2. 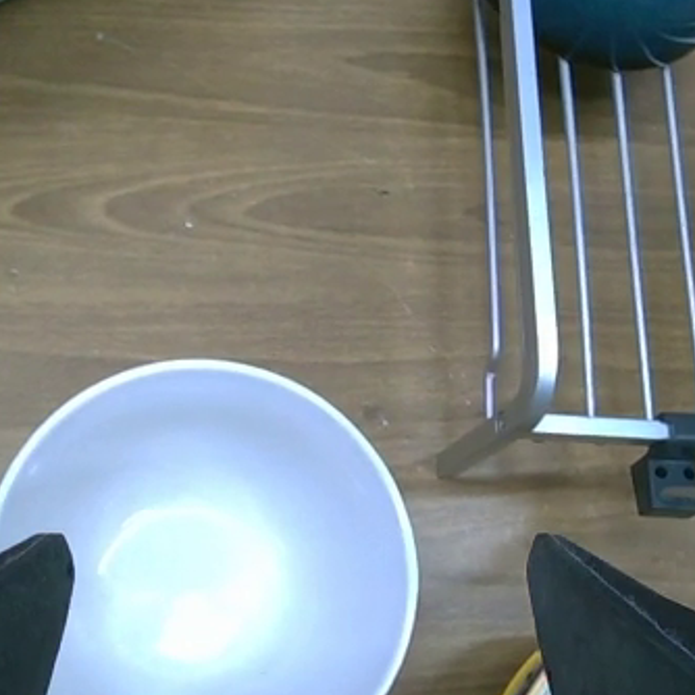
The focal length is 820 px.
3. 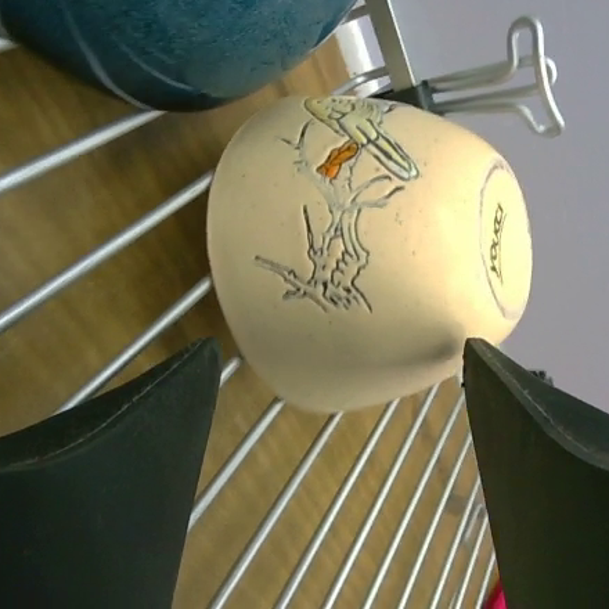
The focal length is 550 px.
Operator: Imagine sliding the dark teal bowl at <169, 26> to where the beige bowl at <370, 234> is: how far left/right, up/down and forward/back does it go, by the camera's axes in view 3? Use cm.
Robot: right: 3.9, down: 3.8, forward: 3.0
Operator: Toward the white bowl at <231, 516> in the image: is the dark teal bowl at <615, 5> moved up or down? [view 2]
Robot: down
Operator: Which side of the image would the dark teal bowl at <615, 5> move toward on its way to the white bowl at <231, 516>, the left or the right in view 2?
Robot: left
